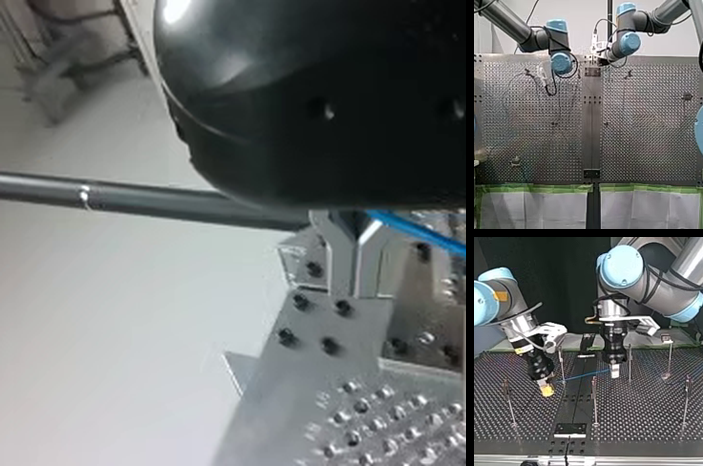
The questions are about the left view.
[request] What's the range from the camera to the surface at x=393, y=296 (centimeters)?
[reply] 37.6 cm or so.
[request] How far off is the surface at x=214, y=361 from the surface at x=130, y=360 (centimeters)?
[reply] About 19.6 cm.
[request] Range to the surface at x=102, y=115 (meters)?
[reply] Its depth is about 2.153 m.
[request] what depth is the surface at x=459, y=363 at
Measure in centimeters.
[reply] Approximately 32.3 cm.
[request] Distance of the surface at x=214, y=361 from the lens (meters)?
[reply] 1.287 m from the camera.
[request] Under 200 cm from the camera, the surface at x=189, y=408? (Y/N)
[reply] Y
